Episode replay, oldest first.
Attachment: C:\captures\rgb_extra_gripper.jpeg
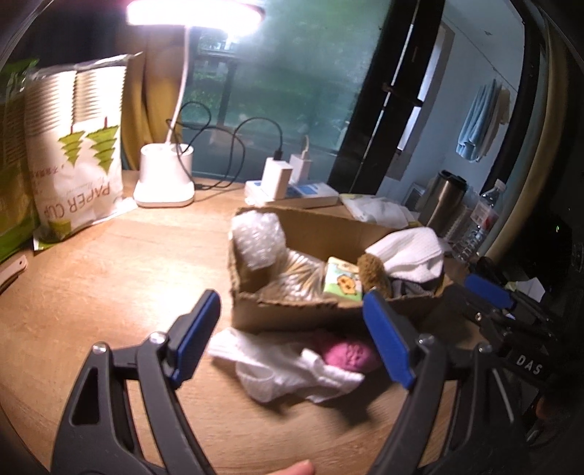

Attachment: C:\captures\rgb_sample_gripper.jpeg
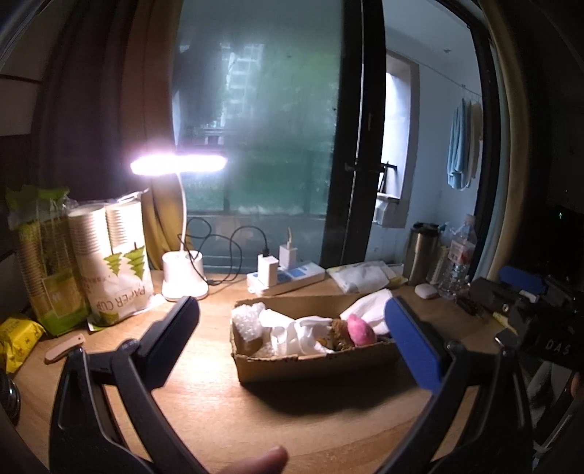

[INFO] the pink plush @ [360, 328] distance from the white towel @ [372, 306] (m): 0.08
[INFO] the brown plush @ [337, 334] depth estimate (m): 0.31
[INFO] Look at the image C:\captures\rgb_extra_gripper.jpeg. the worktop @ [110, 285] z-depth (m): 0.18
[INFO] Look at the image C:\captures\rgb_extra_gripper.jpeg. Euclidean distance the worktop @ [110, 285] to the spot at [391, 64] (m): 0.71
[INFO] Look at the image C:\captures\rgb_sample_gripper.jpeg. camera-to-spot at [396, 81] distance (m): 1.95
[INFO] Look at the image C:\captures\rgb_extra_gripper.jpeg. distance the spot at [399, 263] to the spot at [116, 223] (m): 0.39
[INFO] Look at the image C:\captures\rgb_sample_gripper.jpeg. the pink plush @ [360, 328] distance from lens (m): 0.29
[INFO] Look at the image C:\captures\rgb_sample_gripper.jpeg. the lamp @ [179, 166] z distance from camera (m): 0.31
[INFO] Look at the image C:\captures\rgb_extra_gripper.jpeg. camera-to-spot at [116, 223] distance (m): 0.25
